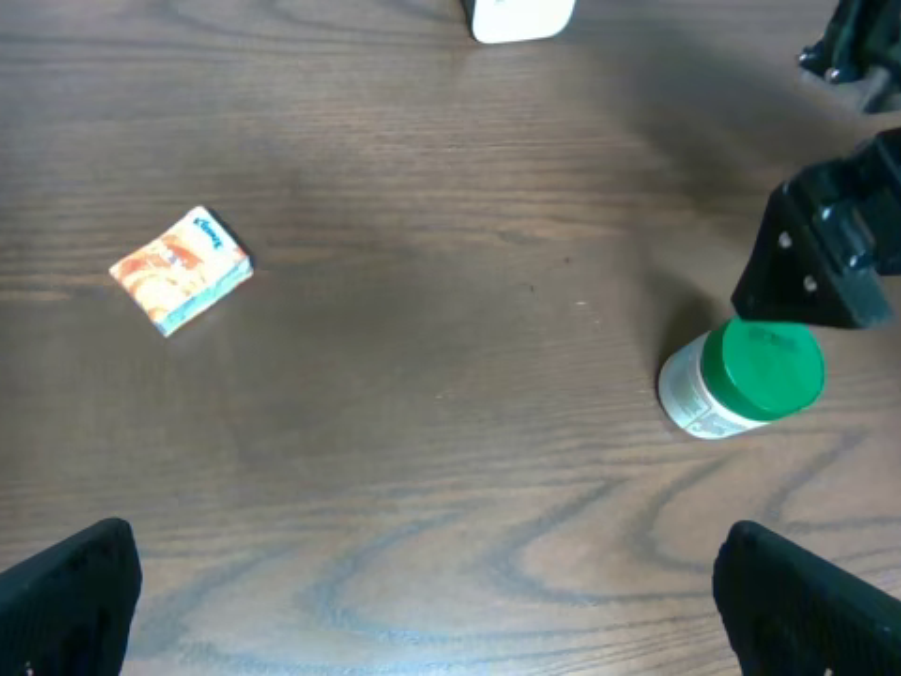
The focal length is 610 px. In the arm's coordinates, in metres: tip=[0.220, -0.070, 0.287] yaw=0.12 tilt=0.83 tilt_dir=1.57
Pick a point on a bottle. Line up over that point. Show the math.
Bottle: pixel (742, 378)
Where the gripper would land: (356, 568)
Offset right in the image ~ 0.215 m
Offset up in the image ~ 0.103 m
Image right, in the arm's axes = (cos(yaw), sin(yaw)) = (cos(0.12), sin(0.12)) = (0.993, 0.120)
Image up, in the arm's axes = (-sin(yaw), cos(yaw)) = (-0.120, 0.993)
Move = offset right * image right + offset up * image up = 0.215 * (0.993, 0.120) + 0.103 * (-0.120, 0.993) = (0.201, 0.128) m
New position = tip + move = (0.220, -0.070) + (0.201, 0.128) = (0.421, 0.058) m
Length of the move = sqrt(0.201**2 + 0.128**2) = 0.238 m
Lined up to begin with (within 0.02 m)? 0.238 >= 0.02, so no
